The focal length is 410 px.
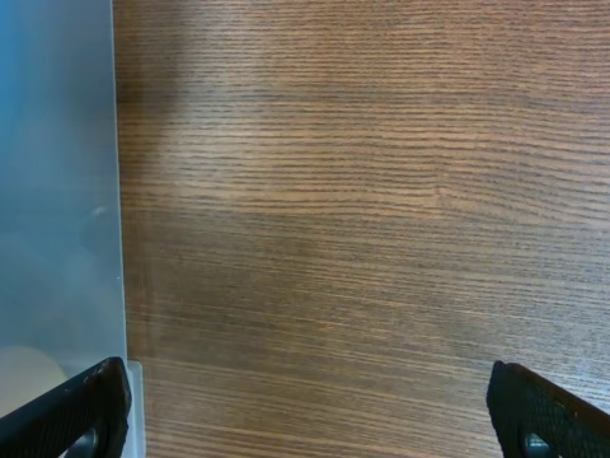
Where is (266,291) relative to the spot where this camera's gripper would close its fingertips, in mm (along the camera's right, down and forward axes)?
(-22, -3, 110)

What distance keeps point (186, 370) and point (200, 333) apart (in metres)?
0.024

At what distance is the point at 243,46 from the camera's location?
0.186m

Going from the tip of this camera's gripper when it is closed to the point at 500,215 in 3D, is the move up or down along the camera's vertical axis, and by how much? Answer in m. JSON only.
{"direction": "up", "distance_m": 0.040}

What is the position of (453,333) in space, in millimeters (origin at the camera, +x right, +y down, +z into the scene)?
(69, 49, 189)

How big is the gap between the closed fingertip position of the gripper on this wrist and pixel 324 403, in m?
0.127

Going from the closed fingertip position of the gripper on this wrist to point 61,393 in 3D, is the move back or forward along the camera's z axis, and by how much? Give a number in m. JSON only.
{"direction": "back", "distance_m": 0.021}

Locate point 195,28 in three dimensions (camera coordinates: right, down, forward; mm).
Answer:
(-50, -92, 189)

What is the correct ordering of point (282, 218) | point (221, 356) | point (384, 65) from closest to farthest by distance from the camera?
point (384, 65) < point (282, 218) < point (221, 356)

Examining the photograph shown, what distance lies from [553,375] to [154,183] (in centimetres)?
21.0

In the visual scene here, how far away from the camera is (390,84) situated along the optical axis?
0.577 ft

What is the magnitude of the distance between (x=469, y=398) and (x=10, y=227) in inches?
9.98

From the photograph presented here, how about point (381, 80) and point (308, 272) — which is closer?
point (381, 80)

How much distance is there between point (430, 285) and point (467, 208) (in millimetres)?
39

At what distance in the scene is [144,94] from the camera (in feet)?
0.656

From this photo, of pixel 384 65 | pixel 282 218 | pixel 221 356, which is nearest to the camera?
pixel 384 65

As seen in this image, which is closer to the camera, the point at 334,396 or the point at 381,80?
the point at 381,80

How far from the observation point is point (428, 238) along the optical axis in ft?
0.603

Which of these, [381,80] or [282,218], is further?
[282,218]

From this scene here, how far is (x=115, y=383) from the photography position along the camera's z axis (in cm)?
8.9

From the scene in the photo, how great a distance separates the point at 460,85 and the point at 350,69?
0.047 m

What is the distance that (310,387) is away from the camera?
20.9cm

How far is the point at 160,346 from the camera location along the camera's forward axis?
0.223 m

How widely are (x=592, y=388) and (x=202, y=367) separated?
188 mm

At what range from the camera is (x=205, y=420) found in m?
0.226

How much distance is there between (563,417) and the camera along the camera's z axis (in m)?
0.067

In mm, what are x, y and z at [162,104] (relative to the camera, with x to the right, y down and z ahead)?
(-68, -59, 199)
